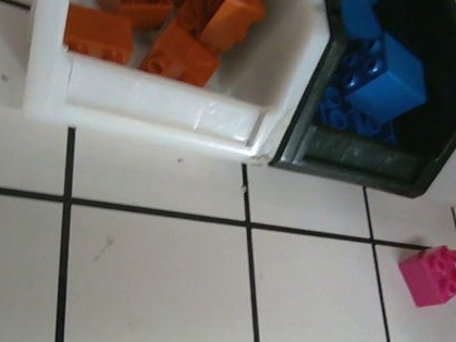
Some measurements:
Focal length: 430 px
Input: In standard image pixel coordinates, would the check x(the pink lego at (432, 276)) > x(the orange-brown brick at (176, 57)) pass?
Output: Yes
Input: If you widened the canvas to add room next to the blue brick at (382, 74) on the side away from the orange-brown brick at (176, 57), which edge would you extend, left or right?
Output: Right
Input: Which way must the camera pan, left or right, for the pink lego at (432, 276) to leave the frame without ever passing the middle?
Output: Left
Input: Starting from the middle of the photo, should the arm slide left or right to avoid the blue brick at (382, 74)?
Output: Left
